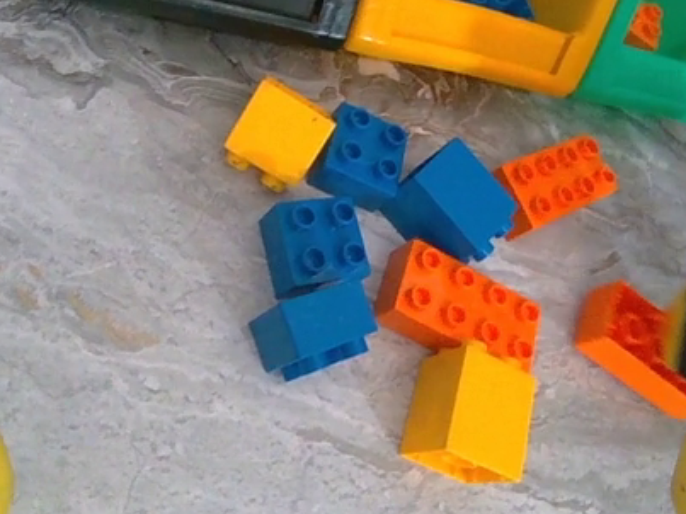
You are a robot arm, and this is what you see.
1. Going by the picture, should the yellow lego at column 468, row 419 be shifted left or right to make it less off-centre?
left
2. Which sits closer to the frame's left border: the yellow brick at column 280, row 133 or the yellow lego at column 468, row 419?
the yellow brick
3. Turn the picture a quarter turn counterclockwise: would the red-orange lego at column 434, row 300 be below or above the yellow brick at column 280, row 133?
above
